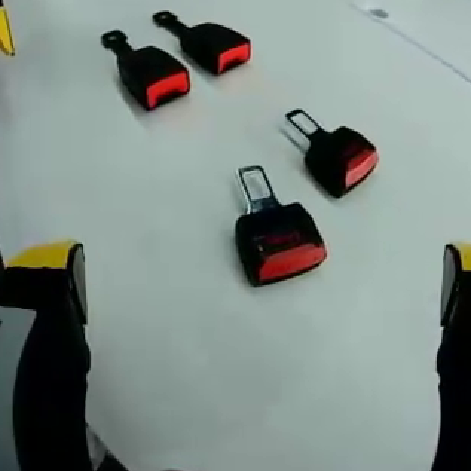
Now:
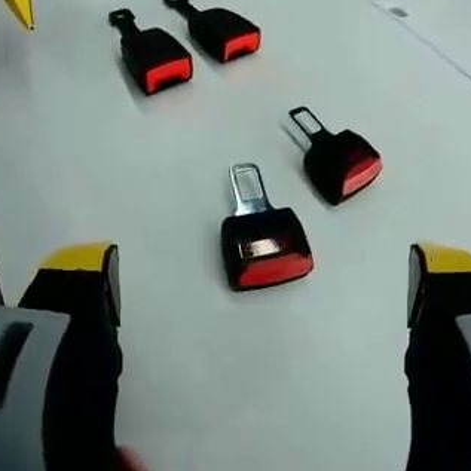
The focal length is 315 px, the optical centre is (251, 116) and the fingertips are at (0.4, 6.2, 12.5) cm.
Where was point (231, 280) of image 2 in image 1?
[249, 275]
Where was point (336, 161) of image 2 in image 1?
[335, 156]
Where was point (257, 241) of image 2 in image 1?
[271, 236]
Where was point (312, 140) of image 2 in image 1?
[310, 139]
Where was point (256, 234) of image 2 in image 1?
[269, 229]
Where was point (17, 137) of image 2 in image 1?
[21, 160]
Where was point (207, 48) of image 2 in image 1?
[200, 62]
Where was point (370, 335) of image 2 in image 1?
[389, 319]
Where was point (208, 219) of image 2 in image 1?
[220, 220]
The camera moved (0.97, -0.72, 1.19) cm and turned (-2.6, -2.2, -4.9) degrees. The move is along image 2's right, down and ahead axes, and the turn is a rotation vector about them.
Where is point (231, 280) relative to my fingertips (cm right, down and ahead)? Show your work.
In image 1: (249, 275)
Lens distortion: significant, but it mostly cancels in the depth
Without the rotation = (249, 275) rotated by (2.6, 2.2, 4.9) degrees = (248, 257)
Disparity in y = 257 - 280 = -23 px
Pixels from centre = 257 - 116 = 141 px
Depth = (focal length · move down - pixels from centre · move ahead) / disparity = (315 · (-0.72) - 141 · 1.19) / (-23) = (-226.8 - 167.79) / (-23) = -394.59 / (-23) = 17.2 cm
Right of the camera ≈ -1.2 cm
Down from the camera ≈ 9.9 cm
From the fingertips = (right, down, depth) - fingertips = (-1.2, 9.9, 17.2) - (0.4, 6.2, 12.5) = (-1.6, 3.7, 4.7) cm
If I closed now, would that point be between the fingertips? no
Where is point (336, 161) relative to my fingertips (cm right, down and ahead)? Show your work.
In image 1: (335, 156)
Lens distortion: small
Without the rotation = (335, 156) rotated by (2.6, 2.2, 4.9) degrees = (344, 149)
Disparity in y = 149 - 161 = -12 px
Pixels from centre = 149 - 116 = 33 px
Depth = (focal length · move down - pixels from centre · move ahead) / disparity = (315 · (-0.72) - 33 · 1.19) / (-12) = (-226.8 - 39.27) / (-12) = -266.07 / (-12) = 22.2 cm
Right of the camera ≈ 6.2 cm
Down from the camera ≈ 3.2 cm
From the fingertips = (right, down, depth) - fingertips = (6.2, 3.2, 22.2) - (0.4, 6.2, 12.5) = (5.8, -3.0, 9.7) cm
If I closed now, would that point be between the fingertips? no
